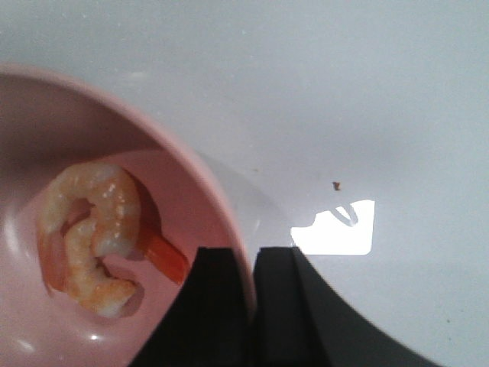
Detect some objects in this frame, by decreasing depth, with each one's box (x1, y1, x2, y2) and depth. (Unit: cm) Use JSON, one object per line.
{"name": "orange carrot piece", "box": [136, 223, 189, 284], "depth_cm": 14.8}
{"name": "shrimp", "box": [37, 162, 141, 316], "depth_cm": 14.4}

